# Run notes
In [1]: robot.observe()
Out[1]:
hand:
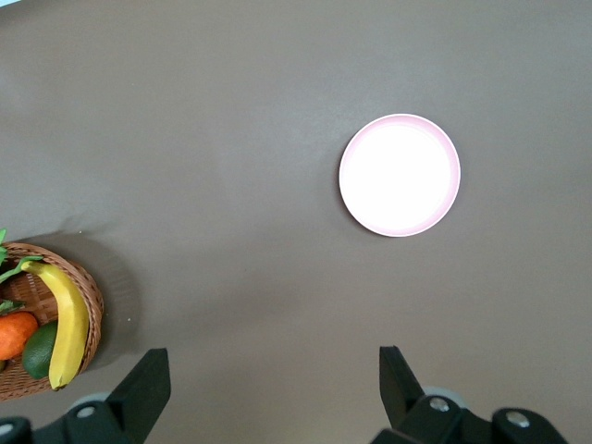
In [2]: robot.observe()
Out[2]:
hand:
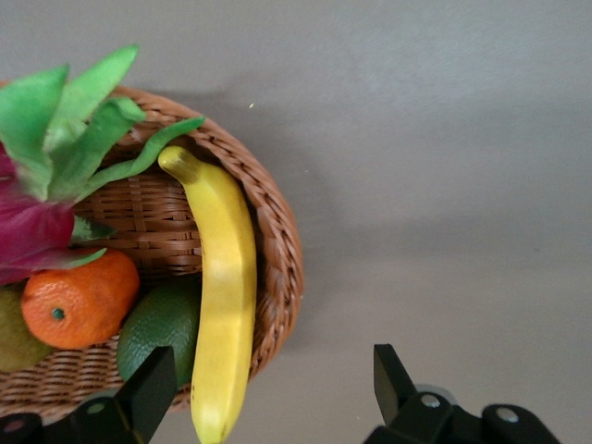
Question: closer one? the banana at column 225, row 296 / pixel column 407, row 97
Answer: The banana at column 225, row 296

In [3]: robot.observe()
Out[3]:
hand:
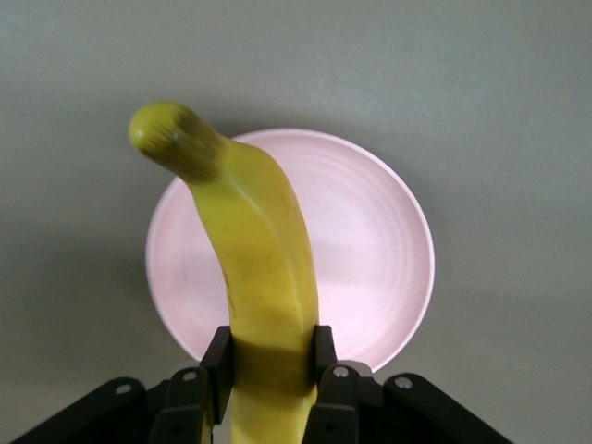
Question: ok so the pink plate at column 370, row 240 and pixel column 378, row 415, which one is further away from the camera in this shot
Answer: The pink plate at column 370, row 240

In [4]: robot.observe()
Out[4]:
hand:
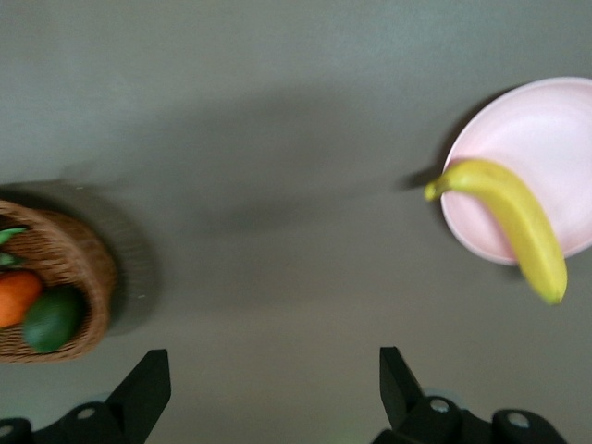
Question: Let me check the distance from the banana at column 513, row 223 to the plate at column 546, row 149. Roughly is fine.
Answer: 87 millimetres

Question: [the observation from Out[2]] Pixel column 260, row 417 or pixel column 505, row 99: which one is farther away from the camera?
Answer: Pixel column 260, row 417

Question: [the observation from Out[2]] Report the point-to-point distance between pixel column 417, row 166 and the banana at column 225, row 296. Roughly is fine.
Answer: 187 millimetres

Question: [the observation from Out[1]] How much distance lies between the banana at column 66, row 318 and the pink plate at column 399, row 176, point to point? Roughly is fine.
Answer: 573 millimetres

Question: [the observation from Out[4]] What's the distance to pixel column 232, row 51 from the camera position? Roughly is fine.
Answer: 381 millimetres

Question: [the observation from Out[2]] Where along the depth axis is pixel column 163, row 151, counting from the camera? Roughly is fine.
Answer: 206 millimetres

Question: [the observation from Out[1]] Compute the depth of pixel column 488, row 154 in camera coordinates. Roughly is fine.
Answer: 598 millimetres

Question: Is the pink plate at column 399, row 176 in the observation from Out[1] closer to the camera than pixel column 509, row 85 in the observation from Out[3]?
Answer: No

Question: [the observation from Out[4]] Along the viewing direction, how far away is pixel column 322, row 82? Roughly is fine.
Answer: 383 millimetres

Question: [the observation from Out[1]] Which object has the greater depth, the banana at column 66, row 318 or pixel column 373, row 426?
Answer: Pixel column 373, row 426

